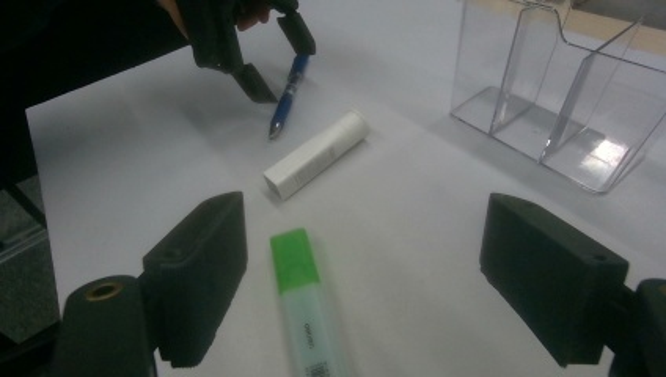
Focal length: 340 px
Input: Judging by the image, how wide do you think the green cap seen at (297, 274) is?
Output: 2 cm
